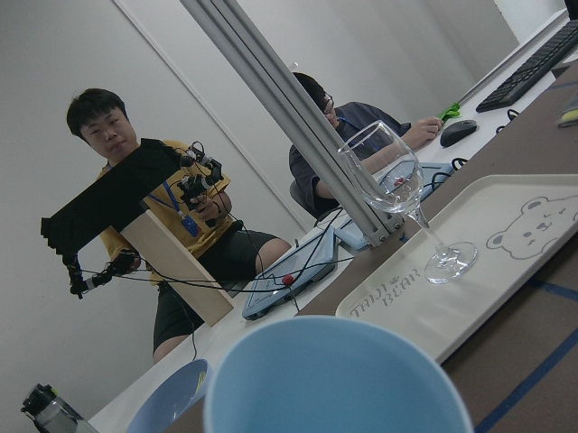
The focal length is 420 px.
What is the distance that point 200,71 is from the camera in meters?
2.475

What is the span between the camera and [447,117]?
1374 mm

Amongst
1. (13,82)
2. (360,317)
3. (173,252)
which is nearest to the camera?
(360,317)

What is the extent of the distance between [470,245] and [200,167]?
1.067m

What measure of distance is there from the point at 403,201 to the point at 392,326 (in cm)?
14.8

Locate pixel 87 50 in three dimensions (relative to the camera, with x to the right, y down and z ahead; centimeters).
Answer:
(-112.8, -94.3, 233.7)

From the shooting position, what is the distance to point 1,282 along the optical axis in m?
2.295

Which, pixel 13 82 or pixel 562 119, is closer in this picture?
pixel 562 119

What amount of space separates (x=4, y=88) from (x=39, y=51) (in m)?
0.274

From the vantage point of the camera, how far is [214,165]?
135.6cm

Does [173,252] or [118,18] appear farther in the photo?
[118,18]

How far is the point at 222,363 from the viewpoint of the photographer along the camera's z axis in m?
0.192

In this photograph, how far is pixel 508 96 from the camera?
1111 millimetres

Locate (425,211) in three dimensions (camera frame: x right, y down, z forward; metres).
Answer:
(0.224, -0.012, 0.690)

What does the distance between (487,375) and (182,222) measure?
57.93 inches

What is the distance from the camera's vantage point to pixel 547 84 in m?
1.046

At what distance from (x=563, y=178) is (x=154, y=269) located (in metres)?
1.054

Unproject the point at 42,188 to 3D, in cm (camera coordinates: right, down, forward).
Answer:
(-136.4, -16.6, 232.1)

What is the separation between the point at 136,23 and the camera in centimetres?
237.5

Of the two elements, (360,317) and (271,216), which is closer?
(360,317)

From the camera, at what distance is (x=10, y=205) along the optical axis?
2285 millimetres

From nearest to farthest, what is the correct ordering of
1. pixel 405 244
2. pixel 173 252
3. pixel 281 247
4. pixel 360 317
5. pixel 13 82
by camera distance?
pixel 360 317 → pixel 405 244 → pixel 173 252 → pixel 281 247 → pixel 13 82

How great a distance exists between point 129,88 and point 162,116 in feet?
0.760
